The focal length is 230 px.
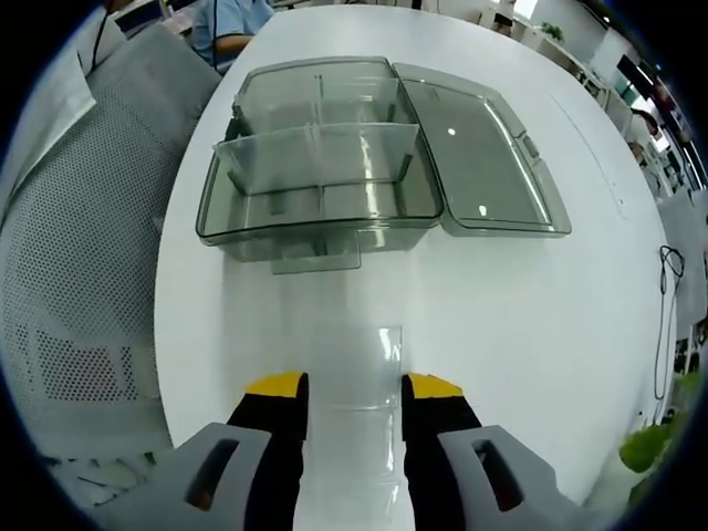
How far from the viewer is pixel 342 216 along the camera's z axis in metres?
0.142

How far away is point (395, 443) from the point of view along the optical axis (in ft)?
0.358

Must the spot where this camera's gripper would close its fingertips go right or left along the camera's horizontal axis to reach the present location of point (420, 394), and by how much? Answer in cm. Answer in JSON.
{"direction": "right", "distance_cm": 2.3}

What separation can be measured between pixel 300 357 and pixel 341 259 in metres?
0.061

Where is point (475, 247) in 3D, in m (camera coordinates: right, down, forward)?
(0.080, -0.016, 0.141)

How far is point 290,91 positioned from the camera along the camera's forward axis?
0.155 m

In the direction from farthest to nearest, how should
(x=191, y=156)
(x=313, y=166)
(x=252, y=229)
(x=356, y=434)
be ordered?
(x=191, y=156), (x=313, y=166), (x=356, y=434), (x=252, y=229)

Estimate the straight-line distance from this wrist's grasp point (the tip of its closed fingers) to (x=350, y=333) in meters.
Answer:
0.028

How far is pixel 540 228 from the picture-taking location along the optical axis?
11.3cm

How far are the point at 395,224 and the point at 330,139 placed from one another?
59mm

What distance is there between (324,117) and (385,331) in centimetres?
17.3

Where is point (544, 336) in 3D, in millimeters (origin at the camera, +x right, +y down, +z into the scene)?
(140, 49, 124)

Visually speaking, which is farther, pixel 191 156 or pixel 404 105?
pixel 191 156

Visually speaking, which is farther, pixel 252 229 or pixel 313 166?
pixel 313 166

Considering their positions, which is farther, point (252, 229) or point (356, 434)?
point (356, 434)

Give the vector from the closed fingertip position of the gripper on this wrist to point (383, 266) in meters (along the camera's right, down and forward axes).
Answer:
(0.013, -0.064, 0.011)

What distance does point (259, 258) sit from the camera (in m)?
0.128

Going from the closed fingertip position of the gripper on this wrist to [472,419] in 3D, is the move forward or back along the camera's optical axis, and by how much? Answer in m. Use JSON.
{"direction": "back", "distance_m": 0.064}

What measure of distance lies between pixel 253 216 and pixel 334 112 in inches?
4.53

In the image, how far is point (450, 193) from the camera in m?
0.117

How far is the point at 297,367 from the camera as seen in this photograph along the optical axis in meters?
0.121

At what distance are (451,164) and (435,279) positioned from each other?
0.072 meters

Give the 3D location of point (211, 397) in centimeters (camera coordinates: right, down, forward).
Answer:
(-9.1, 8.1, 11.3)

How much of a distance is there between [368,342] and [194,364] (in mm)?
115

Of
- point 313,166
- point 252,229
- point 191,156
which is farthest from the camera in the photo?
point 191,156

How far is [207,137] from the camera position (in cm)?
16.5

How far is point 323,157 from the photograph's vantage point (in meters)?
0.124
